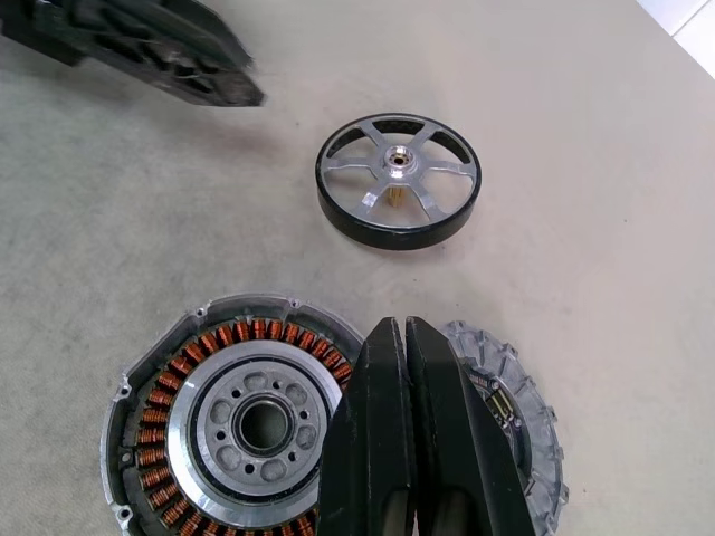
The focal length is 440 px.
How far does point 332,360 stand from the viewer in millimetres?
152

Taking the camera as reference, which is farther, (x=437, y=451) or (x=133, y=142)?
(x=133, y=142)

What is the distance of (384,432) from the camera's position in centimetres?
6.5

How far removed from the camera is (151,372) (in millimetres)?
142

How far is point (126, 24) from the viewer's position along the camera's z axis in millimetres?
165

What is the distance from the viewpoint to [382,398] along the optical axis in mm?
70

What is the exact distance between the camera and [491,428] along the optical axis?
2.67 inches

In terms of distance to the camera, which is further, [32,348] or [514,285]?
[514,285]

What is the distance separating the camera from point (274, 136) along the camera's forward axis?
0.223 m

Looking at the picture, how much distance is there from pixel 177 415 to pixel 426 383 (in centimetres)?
9.2

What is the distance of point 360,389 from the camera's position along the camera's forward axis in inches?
2.86

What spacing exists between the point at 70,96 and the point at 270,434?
177 mm

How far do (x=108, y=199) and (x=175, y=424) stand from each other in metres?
0.102

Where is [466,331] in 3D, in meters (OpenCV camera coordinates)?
(0.046, 0.025, 0.177)

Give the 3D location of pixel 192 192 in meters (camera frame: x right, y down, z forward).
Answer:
(-0.070, -0.033, 0.194)

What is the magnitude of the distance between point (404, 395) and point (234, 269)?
0.126 meters

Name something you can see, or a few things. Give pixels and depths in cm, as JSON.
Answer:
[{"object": "motor housing", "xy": [202, 390], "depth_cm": 13.7}, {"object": "lid", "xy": [523, 415], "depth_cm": 16.6}]

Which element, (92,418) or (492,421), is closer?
(492,421)
